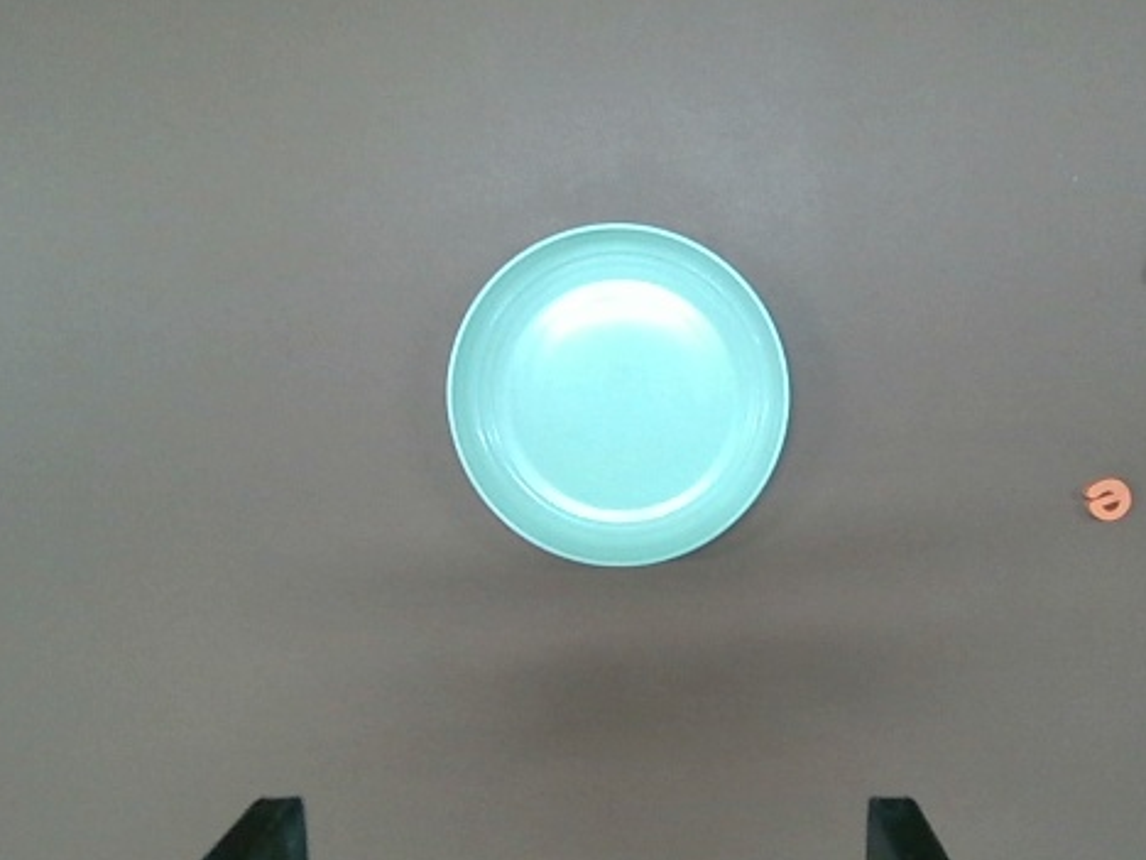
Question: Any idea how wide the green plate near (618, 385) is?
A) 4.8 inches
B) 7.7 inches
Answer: B

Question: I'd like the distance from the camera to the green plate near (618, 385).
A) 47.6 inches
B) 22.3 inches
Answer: B

